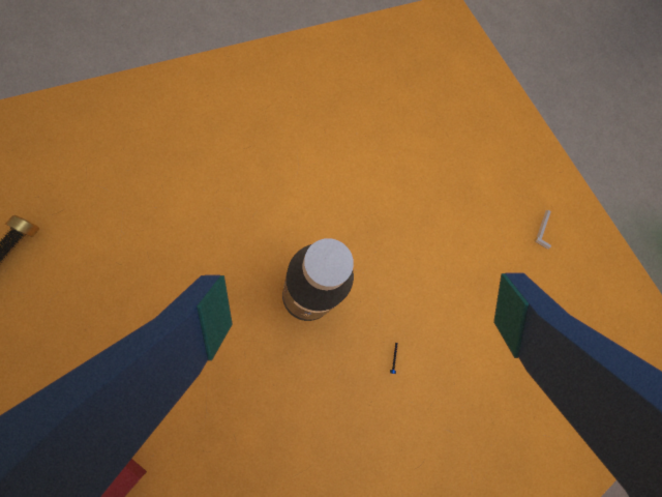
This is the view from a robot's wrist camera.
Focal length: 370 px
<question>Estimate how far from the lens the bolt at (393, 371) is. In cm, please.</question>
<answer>Roughly 32.8 cm.</answer>
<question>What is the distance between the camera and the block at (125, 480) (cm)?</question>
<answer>Roughly 26.8 cm.</answer>
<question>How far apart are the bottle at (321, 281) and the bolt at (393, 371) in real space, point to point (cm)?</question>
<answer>Roughly 15.3 cm.</answer>
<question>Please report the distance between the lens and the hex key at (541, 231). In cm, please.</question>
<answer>Roughly 39.6 cm.</answer>
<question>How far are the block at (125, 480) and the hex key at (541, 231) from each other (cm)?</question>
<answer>Roughly 43.7 cm.</answer>
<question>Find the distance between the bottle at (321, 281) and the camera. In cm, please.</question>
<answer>Roughly 22.1 cm.</answer>
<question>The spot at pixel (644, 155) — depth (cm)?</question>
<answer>Roughly 132.3 cm.</answer>
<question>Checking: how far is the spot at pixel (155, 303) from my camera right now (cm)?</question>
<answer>Roughly 32.0 cm.</answer>
